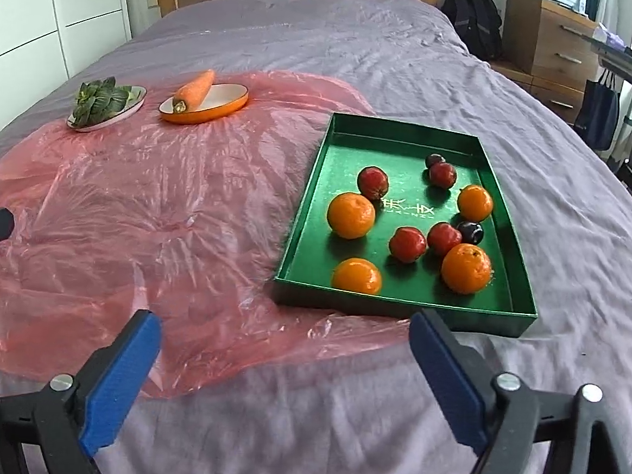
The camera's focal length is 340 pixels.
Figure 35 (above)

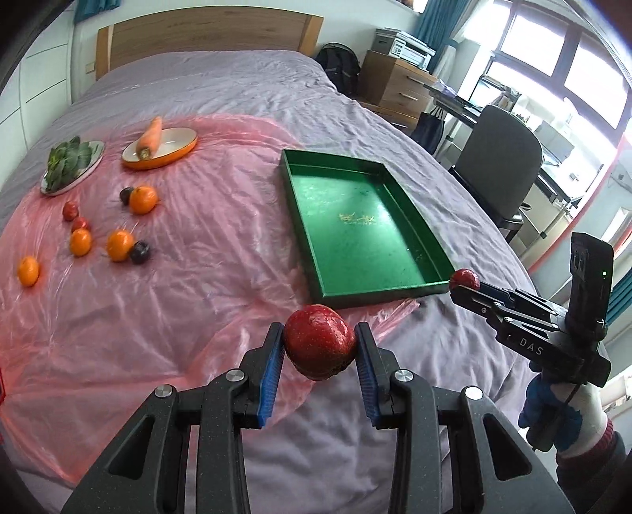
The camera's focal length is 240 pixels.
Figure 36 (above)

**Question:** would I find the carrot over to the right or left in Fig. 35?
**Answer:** left

